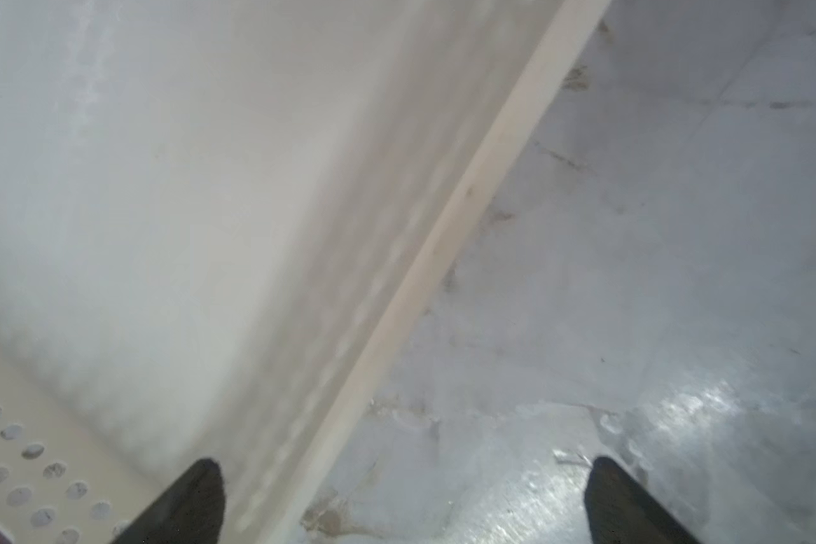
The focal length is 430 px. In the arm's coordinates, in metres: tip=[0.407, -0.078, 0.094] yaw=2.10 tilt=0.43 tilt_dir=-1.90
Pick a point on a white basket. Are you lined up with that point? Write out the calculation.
White basket: at (179, 92)
Where the gripper would land: (464, 348)
Offset right in the picture: about -0.126 m
Offset up in the picture: about 0.094 m
Picture right, in the arm's axes = (cos(yaw), sin(yaw)) = (cos(2.10), sin(2.10)) = (-0.505, 0.863)
Picture up, in the arm's axes = (-sin(yaw), cos(yaw)) = (-0.863, -0.505)
Move = offset right * picture right + offset up * picture up = -0.126 * (-0.505, 0.863) + 0.094 * (-0.863, -0.505) = (-0.017, -0.156) m
New position = tip + move = (0.407, -0.078) + (-0.017, -0.156) = (0.390, -0.234) m
Distance to move = sqrt((-0.017)^2 + (-0.156)^2) = 0.157 m
Lined up (within 0.02 m)? 0.157 >= 0.02, so no
